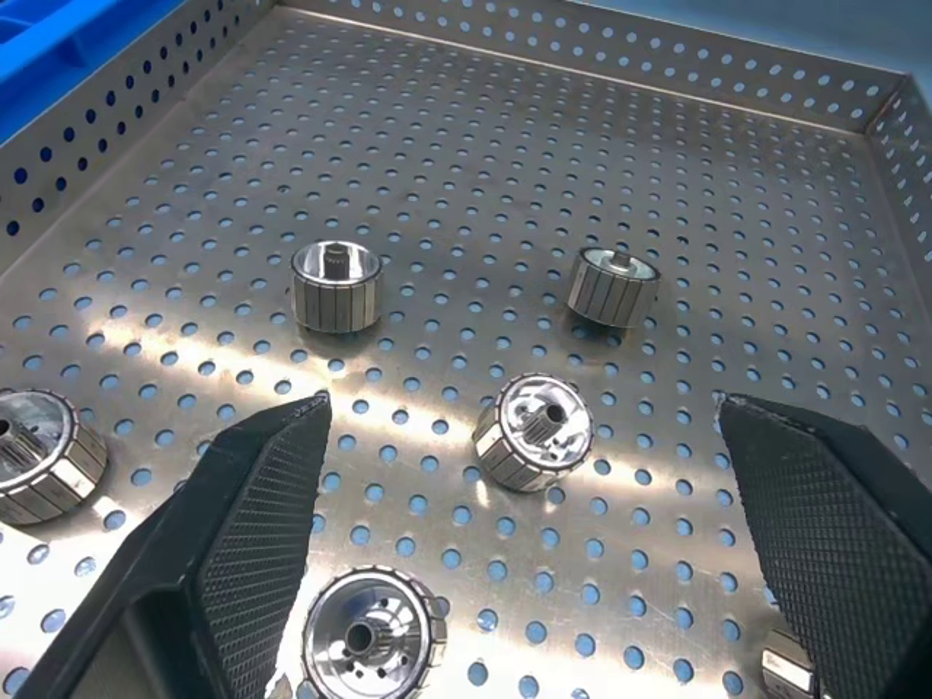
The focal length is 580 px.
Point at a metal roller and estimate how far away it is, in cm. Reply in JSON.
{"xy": [613, 287], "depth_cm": 24.3}
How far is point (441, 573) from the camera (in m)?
0.192
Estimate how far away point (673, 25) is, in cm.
37.0
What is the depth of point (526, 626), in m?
0.186
